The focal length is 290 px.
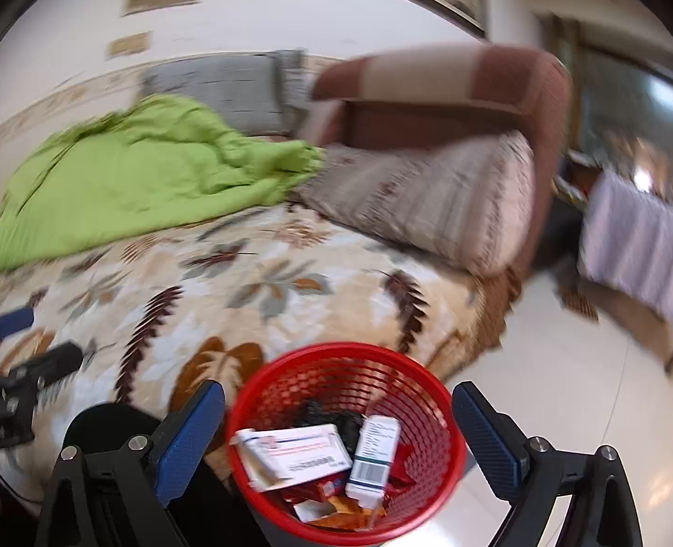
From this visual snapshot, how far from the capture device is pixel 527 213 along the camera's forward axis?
0.44 meters

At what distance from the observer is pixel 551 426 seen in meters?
0.58

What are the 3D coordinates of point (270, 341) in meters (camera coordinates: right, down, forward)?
(-0.077, 0.079, 0.319)

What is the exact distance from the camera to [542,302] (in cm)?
117.4

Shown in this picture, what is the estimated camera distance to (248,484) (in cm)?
15.9

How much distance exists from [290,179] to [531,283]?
4.570 ft

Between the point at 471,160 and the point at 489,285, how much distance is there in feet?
0.81

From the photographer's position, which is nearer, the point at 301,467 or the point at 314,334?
the point at 301,467

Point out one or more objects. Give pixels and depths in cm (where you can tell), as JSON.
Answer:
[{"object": "red mesh basket", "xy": [416, 398]}, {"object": "pale tiled floor", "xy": [553, 398], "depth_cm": 67.7}]

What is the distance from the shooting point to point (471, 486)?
0.47 m

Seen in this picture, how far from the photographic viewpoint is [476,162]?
47.3 centimetres

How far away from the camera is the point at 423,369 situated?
0.894ft

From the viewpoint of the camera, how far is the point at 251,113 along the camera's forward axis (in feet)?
3.00

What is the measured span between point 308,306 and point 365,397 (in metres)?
0.14

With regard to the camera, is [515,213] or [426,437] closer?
[426,437]

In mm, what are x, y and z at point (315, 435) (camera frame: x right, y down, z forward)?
(-20, 150, 234)

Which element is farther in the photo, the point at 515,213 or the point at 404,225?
the point at 404,225

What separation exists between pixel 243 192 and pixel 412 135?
509 mm
